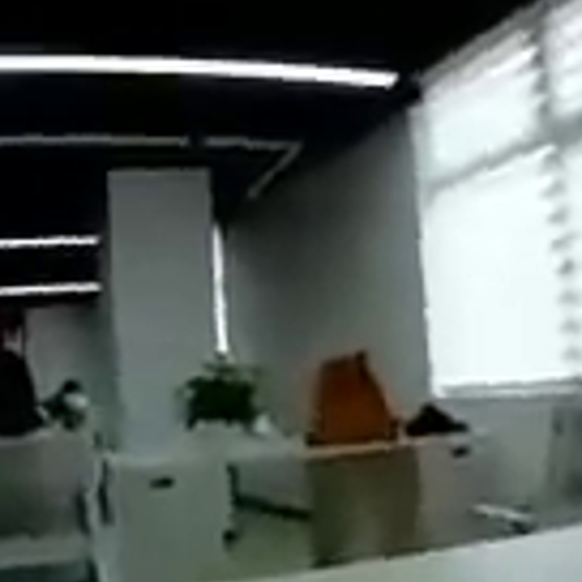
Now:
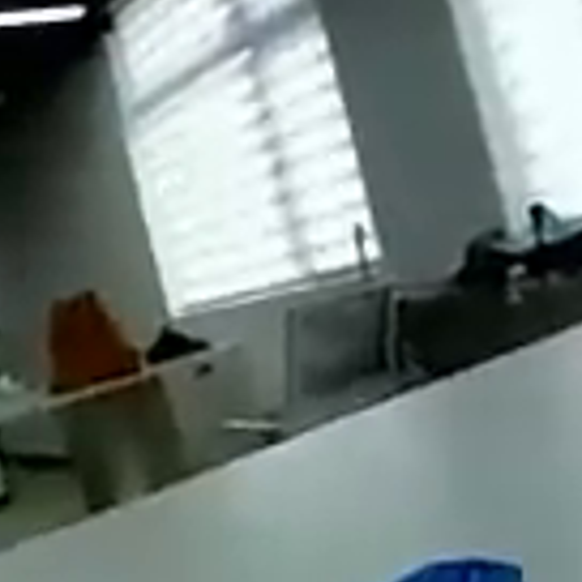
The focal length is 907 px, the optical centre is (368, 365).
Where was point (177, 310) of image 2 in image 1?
[441, 389]
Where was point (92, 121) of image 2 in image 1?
[387, 189]
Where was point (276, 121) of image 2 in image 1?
[570, 221]
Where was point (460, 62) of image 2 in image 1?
out of view
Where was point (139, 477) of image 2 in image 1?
[373, 543]
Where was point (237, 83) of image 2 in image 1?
[537, 176]
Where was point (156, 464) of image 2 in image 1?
[393, 534]
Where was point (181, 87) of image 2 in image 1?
[481, 171]
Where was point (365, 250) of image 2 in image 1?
out of view
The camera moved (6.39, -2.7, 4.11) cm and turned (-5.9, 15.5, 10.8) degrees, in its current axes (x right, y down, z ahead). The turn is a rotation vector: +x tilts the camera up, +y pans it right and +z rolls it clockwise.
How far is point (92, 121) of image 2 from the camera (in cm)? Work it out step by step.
Match in image 1: (387, 189)
Lens distortion: too large to triangulate
Estimated depth ≈ 460.0 cm
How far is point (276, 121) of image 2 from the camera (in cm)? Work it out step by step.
Match in image 1: (570, 221)
Lens distortion: too large to triangulate
Estimated depth ≈ 362.4 cm
